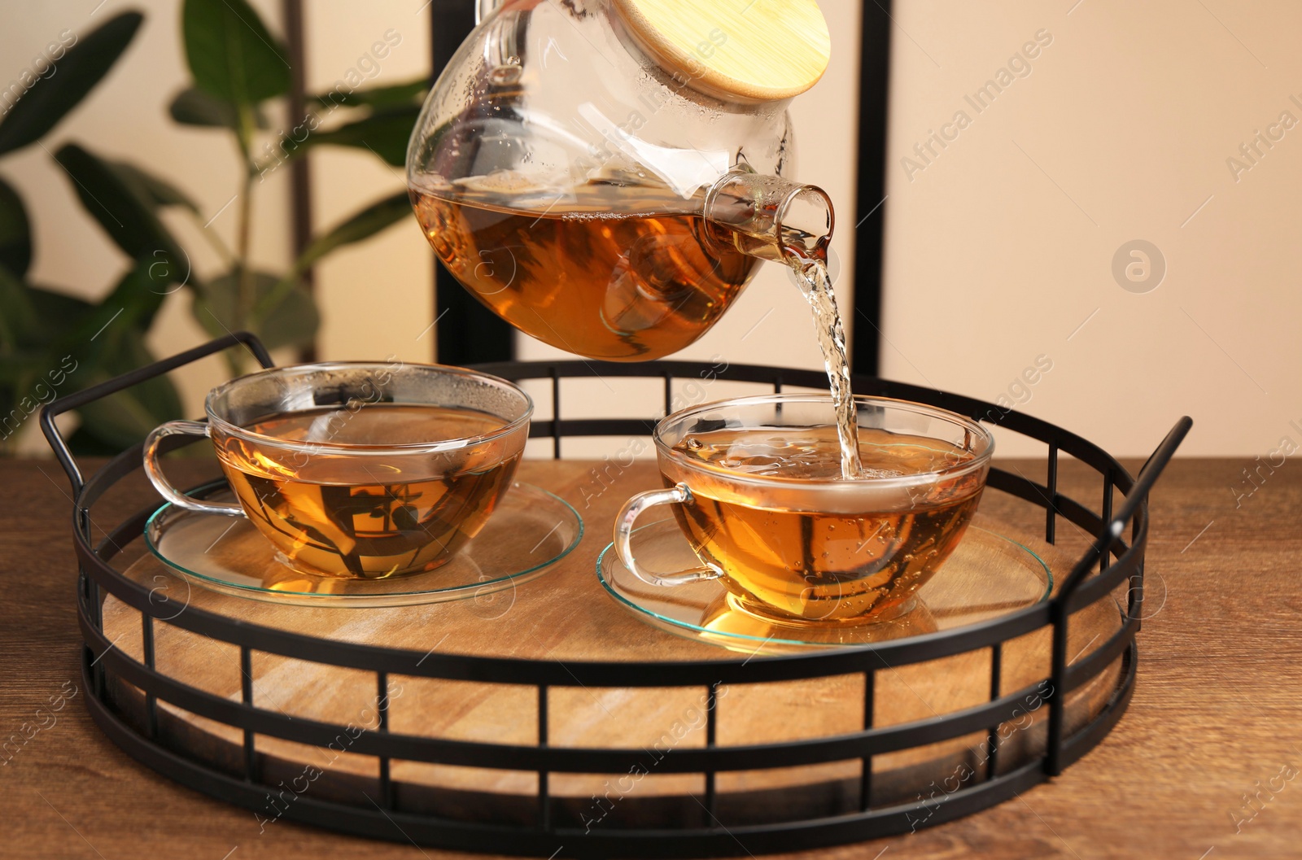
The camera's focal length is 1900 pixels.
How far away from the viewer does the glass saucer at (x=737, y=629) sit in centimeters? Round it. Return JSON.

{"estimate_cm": 59}

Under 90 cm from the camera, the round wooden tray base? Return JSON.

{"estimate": true}

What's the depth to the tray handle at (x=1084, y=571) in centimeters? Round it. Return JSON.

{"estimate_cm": 52}

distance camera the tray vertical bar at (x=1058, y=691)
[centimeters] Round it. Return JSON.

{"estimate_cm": 54}

